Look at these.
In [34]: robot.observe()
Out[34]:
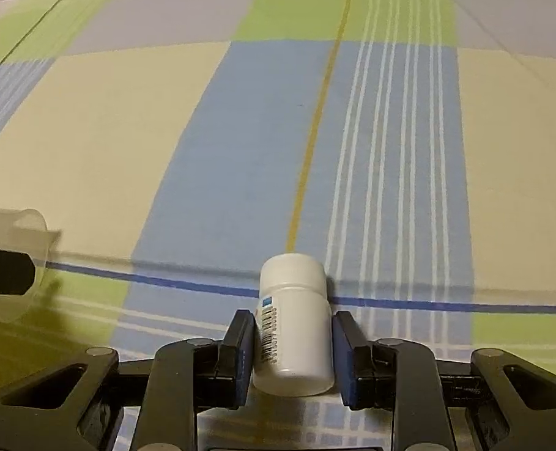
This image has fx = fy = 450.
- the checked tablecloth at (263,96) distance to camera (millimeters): 245
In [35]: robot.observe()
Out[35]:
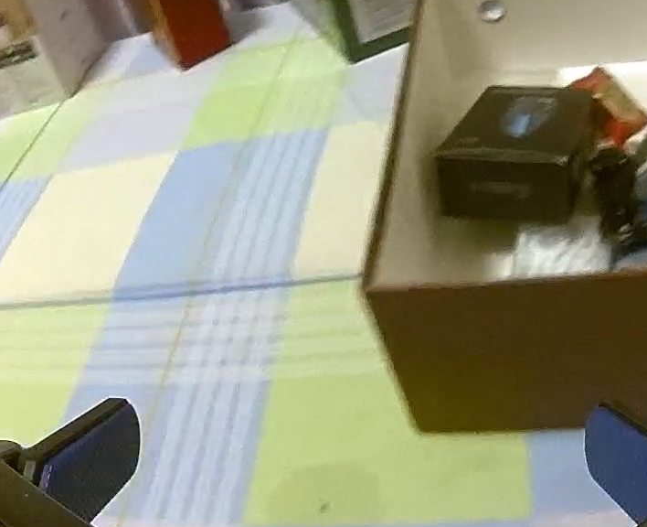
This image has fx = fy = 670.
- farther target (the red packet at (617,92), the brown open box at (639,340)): red packet
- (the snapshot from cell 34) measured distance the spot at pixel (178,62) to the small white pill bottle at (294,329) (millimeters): 209
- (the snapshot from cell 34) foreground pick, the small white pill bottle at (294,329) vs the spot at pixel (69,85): small white pill bottle at (294,329)
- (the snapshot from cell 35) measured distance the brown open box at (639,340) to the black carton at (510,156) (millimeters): 139
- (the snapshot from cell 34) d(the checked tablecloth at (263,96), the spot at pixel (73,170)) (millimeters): 113
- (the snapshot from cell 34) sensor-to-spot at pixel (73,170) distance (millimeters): 234
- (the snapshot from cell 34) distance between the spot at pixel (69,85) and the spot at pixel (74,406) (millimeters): 273
